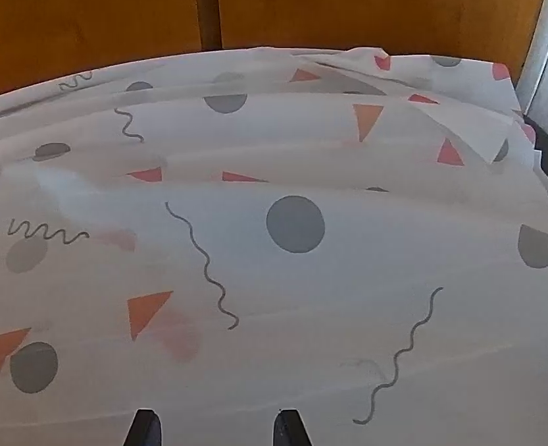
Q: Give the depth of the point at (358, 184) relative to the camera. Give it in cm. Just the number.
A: 26.8
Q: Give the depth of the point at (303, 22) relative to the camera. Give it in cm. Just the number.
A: 36.0
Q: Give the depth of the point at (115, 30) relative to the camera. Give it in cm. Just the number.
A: 32.7
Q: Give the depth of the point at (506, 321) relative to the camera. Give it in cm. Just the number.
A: 18.9
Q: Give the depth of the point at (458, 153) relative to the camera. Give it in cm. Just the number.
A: 28.9
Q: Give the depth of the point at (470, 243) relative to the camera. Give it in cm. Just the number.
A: 19.0
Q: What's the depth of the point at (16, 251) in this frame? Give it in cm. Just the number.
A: 22.5
